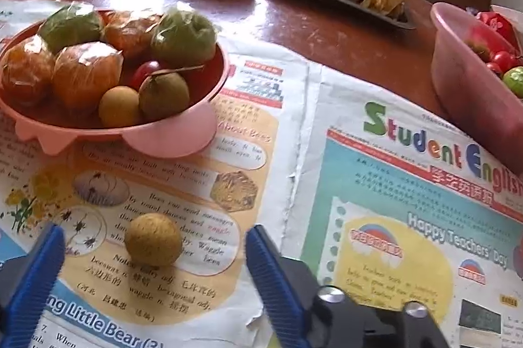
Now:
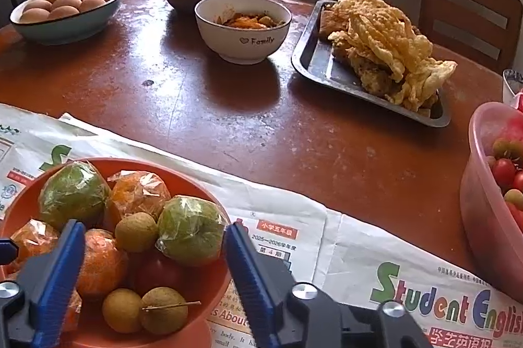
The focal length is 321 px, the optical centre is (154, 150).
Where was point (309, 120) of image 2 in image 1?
[283, 10]
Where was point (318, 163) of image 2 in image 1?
[294, 35]
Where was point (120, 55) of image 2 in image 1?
out of view
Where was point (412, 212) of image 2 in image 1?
[387, 79]
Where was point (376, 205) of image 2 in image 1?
[352, 67]
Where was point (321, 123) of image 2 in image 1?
[294, 13]
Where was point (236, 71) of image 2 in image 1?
out of view
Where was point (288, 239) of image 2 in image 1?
[275, 75]
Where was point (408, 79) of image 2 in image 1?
out of view
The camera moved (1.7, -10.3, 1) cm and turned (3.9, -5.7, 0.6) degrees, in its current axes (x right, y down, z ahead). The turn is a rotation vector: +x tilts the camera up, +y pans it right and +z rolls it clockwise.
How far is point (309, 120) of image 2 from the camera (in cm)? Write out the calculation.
Same point in image 1: (283, 10)
Lens distortion: too large to triangulate
Estimated depth ≈ 28.4 cm
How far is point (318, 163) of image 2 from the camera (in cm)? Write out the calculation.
Same point in image 1: (294, 35)
Lens distortion: too large to triangulate
Estimated depth ≈ 24.7 cm
